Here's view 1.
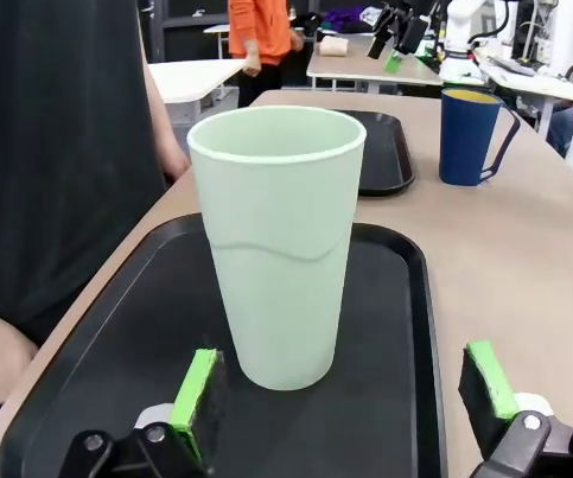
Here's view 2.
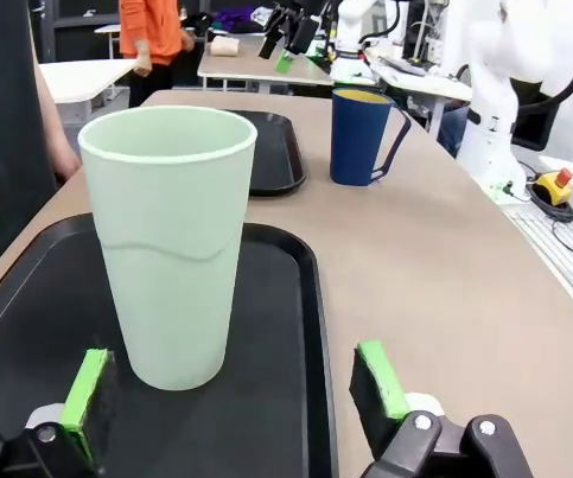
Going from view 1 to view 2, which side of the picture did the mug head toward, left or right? left
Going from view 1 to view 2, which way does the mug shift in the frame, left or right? left
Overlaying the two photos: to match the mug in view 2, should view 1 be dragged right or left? left
